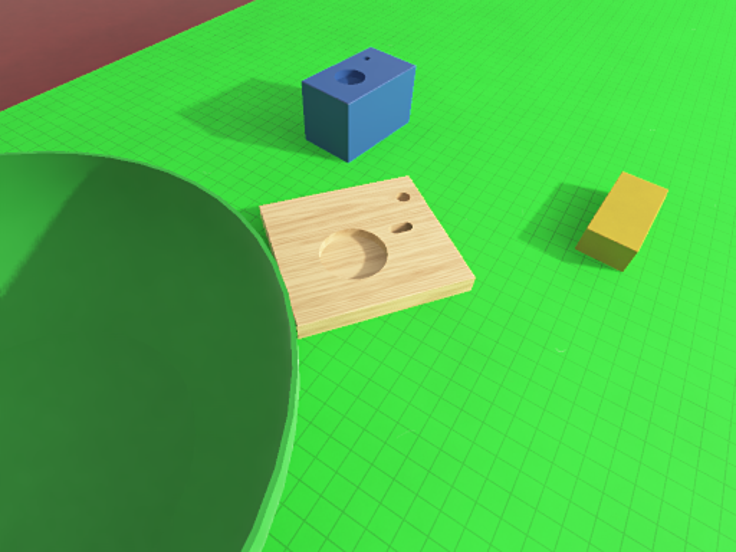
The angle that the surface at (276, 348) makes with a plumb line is 25 deg.
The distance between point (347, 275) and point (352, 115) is 4.6 inches.
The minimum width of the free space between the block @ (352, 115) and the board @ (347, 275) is 1.5 inches.
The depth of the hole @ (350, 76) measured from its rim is 0.2 inches.
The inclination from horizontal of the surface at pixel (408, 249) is 0 deg.
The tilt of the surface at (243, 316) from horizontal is 51 deg.
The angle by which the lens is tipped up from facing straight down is 39 deg.
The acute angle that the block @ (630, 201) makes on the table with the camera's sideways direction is 53 deg.
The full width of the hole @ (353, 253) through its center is 1.5 inches.
